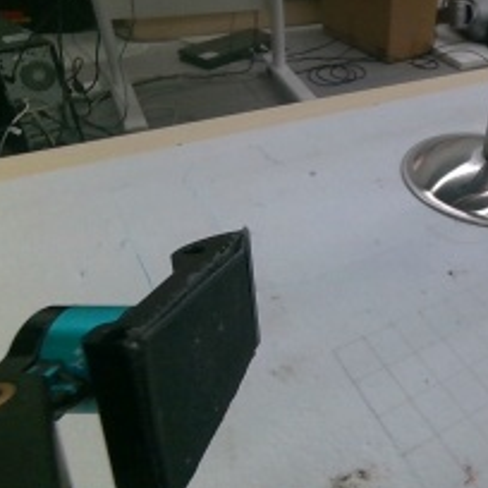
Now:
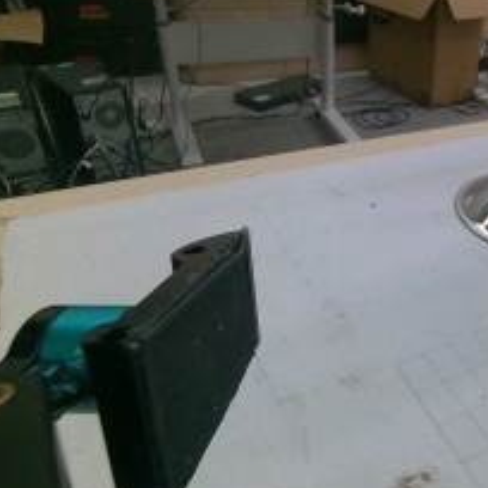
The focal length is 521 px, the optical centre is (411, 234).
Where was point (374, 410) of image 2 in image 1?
[308, 402]
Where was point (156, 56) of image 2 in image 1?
[88, 9]
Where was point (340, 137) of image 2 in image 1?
[294, 96]
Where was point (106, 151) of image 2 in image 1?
[37, 116]
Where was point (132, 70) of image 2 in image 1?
[60, 26]
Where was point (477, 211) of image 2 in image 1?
[424, 177]
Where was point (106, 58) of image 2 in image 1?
[31, 12]
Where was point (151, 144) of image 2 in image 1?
[90, 107]
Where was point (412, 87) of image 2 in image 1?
[368, 41]
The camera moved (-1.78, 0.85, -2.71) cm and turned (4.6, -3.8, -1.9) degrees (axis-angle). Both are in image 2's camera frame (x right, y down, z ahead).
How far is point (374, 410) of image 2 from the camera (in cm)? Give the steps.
Match in image 1: (308, 402)
Lens distortion: small
Without the rotation = (308, 402) rotated by (-4.6, 3.8, 1.9) degrees = (335, 444)
Shift in x = 335 - 374 = -39 px
Pixels from centre = 335 - 411 = -76 px
Depth = (focal length * move right - pixels from centre * move ahead) / shift = (521 * (-1.78) - (-76) * (-2.71)) / (-39) = (-927.38 - 205.96) / (-39) = -1133.34 / (-39) = 29.1 cm
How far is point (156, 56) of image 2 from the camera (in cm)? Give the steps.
Match in image 1: (88, 9)
Lens distortion: small
Without the rotation = (88, 9) rotated by (-4.6, 3.8, 1.9) degrees = (149, 55)
Shift in x = 149 - 156 = -7 px, too small to triangulate
Estimated depth ~ 246.3 cm
